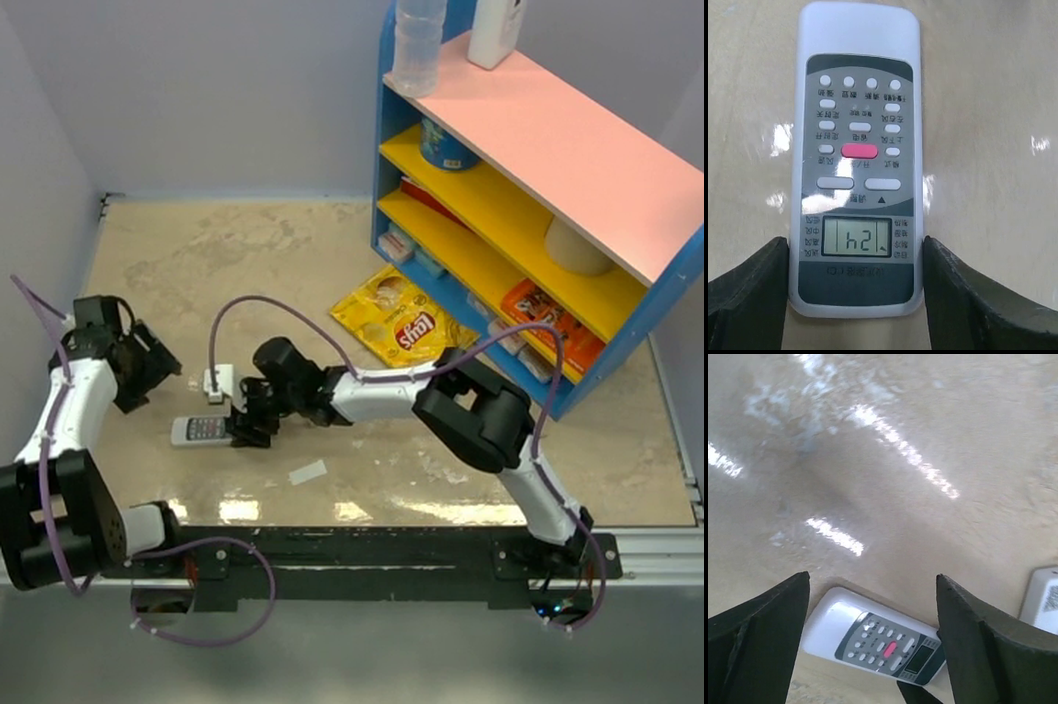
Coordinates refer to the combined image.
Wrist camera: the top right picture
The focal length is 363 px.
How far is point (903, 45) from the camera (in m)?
0.154
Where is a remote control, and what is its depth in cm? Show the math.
Position in the image: (858, 160)
Edges: (855, 3), (855, 318)
Apparent size = 318 - 3 = 315 px
True size: about 13.3 cm
Distance = focal length * true size / apparent size = 363 * 13.3 / 315 = 15.3 cm
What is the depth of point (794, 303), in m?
0.136
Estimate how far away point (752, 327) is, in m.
0.092
